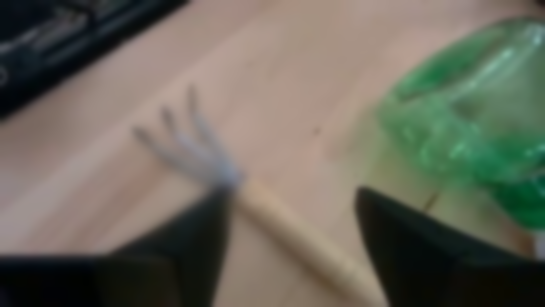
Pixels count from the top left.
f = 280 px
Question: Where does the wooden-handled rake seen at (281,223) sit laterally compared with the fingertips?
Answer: 5 millimeters left

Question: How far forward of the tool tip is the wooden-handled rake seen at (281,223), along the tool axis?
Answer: 30 millimeters

